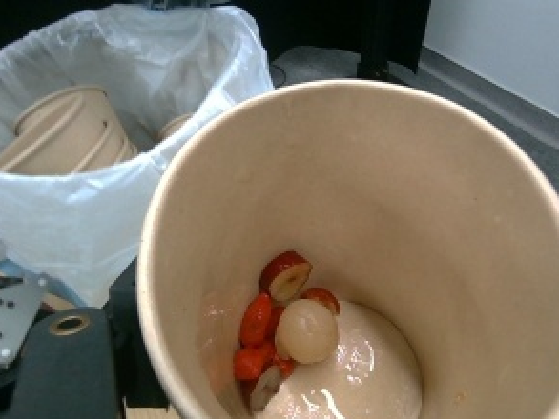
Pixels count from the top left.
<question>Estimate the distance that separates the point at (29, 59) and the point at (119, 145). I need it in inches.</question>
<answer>~5.3 in.</answer>
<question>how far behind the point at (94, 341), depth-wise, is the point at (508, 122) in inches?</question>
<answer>~56.5 in.</answer>
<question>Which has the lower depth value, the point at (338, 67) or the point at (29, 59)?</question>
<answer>The point at (29, 59).</answer>
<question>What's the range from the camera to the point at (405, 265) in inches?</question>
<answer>~5.5 in.</answer>
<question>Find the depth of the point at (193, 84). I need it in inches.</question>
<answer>~14.1 in.</answer>
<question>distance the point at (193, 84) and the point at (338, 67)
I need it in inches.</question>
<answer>~58.2 in.</answer>
